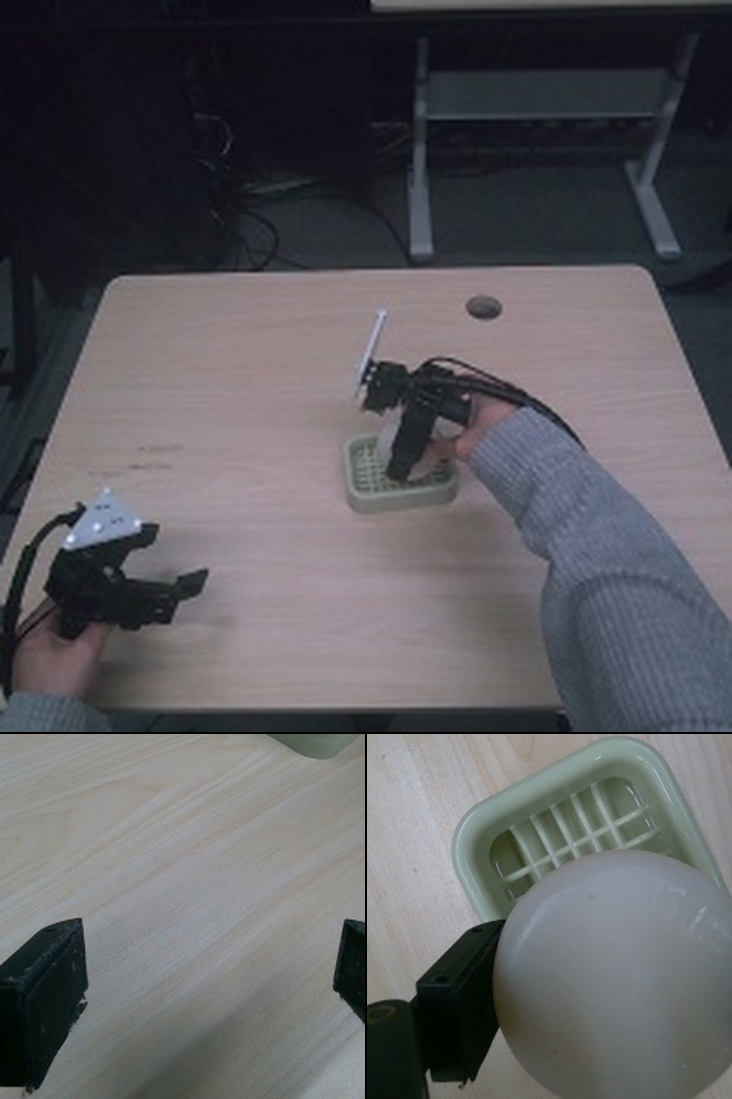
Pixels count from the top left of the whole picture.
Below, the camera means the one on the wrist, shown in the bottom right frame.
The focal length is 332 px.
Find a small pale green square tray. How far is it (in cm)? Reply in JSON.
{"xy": [471, 828], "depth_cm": 11.8}
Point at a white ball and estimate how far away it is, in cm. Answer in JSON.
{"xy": [627, 968], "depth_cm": 7.1}
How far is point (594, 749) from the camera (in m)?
0.115
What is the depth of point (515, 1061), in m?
0.161
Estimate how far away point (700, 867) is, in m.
0.120
